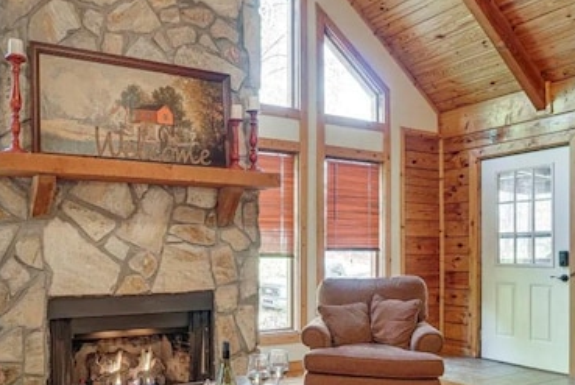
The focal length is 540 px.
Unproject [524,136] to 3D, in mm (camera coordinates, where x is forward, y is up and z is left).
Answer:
(5445, 509, -2219)

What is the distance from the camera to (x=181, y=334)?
3.71 metres

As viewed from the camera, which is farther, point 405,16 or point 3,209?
point 405,16

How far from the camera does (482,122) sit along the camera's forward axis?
229 inches

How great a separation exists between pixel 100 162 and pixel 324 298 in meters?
2.03

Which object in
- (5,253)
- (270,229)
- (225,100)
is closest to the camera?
(5,253)

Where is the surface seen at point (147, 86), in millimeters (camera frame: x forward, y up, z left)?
(3571, 686, 921)

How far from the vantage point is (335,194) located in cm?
545

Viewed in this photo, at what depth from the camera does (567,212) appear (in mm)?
5060

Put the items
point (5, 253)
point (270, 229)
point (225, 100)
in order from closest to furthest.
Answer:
point (5, 253) → point (225, 100) → point (270, 229)

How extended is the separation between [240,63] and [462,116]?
2.93m

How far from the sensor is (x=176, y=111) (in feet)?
11.9

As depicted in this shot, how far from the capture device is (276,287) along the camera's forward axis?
197 inches

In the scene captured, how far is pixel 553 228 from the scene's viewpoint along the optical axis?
5158 millimetres

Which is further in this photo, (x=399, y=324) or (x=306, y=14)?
(x=306, y=14)

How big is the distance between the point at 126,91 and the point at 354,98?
2.84m

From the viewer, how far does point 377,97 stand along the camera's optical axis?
5905 mm

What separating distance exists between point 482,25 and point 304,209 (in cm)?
213

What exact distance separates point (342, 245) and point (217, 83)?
7.44ft

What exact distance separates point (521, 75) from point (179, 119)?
3166 mm

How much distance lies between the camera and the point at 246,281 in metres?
3.87

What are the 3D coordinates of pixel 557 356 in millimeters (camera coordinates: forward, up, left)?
(5003, -1483, -2412)

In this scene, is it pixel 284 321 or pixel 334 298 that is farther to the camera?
pixel 284 321
